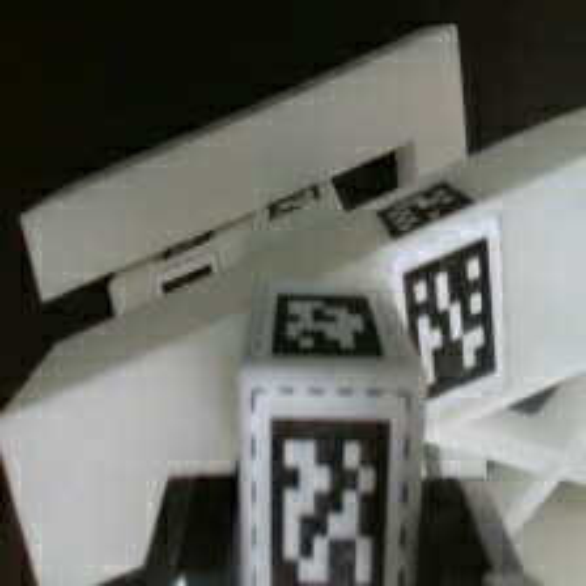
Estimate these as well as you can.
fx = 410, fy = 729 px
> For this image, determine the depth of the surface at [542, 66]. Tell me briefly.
Around 186 mm.
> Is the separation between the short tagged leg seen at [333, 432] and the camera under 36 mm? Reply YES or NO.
NO
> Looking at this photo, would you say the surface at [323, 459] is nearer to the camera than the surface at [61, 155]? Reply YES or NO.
YES
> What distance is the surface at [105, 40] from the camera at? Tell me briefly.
About 180 mm.
